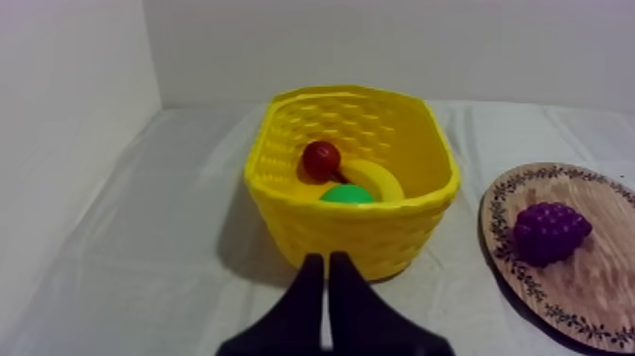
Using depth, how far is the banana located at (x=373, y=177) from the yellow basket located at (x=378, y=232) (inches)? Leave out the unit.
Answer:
6.5
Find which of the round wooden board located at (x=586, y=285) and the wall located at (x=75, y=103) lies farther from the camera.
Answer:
wall
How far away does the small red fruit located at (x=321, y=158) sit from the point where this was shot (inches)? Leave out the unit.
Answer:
17.3
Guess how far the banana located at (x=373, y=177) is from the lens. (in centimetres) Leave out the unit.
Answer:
43.2
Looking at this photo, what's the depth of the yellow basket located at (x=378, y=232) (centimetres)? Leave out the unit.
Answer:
27.4
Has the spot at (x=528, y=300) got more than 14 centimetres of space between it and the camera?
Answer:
Yes
